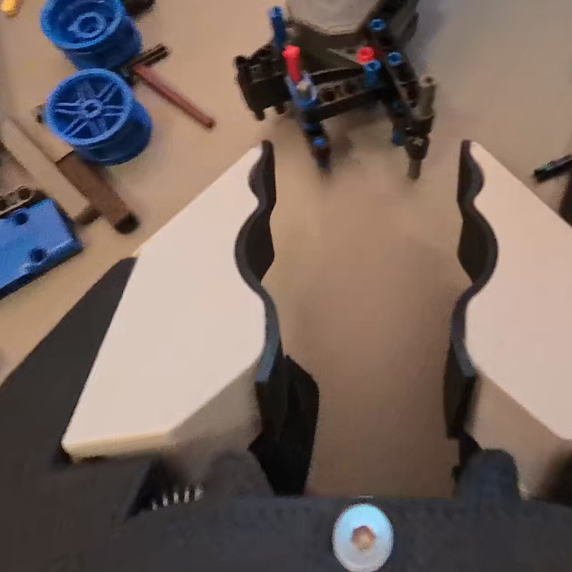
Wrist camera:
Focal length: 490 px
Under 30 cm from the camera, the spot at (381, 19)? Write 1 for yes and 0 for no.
1
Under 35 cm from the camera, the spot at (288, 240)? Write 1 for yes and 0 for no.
1
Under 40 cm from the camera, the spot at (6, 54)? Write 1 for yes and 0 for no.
1
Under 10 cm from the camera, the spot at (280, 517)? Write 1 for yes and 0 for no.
1
